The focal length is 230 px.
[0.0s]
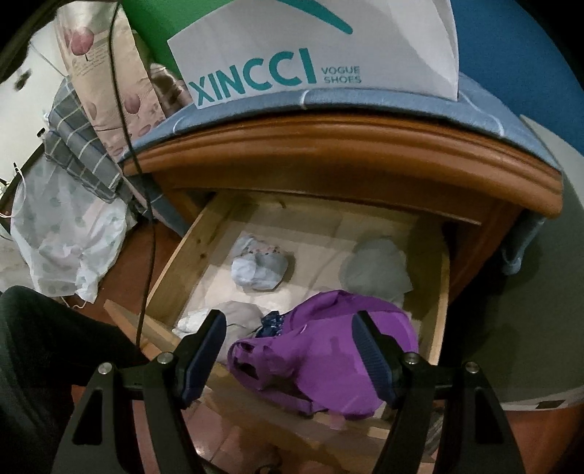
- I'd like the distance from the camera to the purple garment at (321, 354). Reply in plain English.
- The purple garment at (321, 354) appears at a camera distance of 18.3 cm.
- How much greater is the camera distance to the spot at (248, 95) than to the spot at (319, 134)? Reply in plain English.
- Taking the spot at (319, 134) as the reference, the spot at (248, 95) is farther away by 7.1 cm.
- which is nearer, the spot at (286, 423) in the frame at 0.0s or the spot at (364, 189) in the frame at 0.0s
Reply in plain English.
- When the spot at (286, 423) in the frame at 0.0s and the spot at (364, 189) in the frame at 0.0s are compared by distance to the camera, the closer is the spot at (286, 423) in the frame at 0.0s.
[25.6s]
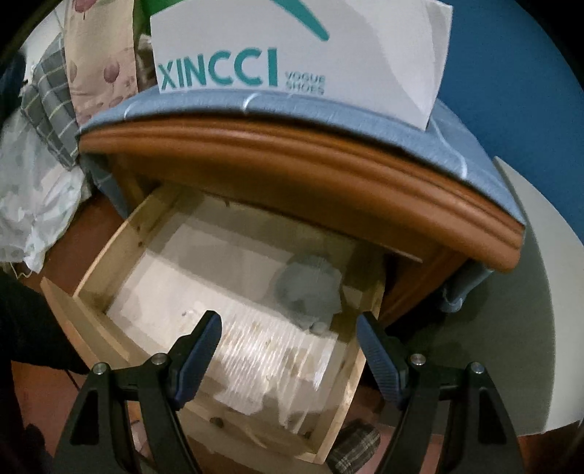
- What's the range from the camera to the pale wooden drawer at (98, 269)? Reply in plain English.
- The pale wooden drawer at (98, 269) has a depth from the camera of 23.4 cm.
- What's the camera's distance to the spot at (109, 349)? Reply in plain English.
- In this image, the depth of the spot at (109, 349) is roughly 15.7 cm.
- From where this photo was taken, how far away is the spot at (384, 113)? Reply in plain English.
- Looking through the camera, the spot at (384, 113) is about 13.1 cm away.
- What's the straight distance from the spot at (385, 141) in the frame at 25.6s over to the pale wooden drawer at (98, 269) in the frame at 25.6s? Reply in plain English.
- The 3D distance between the spot at (385, 141) in the frame at 25.6s and the pale wooden drawer at (98, 269) in the frame at 25.6s comes to 35.8 cm.
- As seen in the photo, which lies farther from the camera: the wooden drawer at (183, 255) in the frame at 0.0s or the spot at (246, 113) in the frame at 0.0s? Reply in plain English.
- Comparing the wooden drawer at (183, 255) in the frame at 0.0s with the spot at (246, 113) in the frame at 0.0s, the object at greater depth is the wooden drawer at (183, 255) in the frame at 0.0s.
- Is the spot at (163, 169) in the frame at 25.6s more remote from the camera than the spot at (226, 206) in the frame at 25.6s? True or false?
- False
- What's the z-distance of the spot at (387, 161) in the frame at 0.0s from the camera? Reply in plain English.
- Measured from the camera, the spot at (387, 161) in the frame at 0.0s is 10.9 cm away.
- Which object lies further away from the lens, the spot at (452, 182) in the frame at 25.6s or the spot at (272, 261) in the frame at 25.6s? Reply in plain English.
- Depth comparison of the spot at (452, 182) in the frame at 25.6s and the spot at (272, 261) in the frame at 25.6s: the farther is the spot at (272, 261) in the frame at 25.6s.
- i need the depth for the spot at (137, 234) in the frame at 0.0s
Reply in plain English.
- From the look of it, the spot at (137, 234) in the frame at 0.0s is 96.6 cm from the camera.
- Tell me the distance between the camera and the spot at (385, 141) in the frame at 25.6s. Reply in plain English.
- In camera coordinates, the spot at (385, 141) in the frame at 25.6s has a depth of 9.4 cm.
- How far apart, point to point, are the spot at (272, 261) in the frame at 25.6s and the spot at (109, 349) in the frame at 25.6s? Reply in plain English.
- The segment joining the spot at (272, 261) in the frame at 25.6s and the spot at (109, 349) in the frame at 25.6s has a length of 24.3 cm.
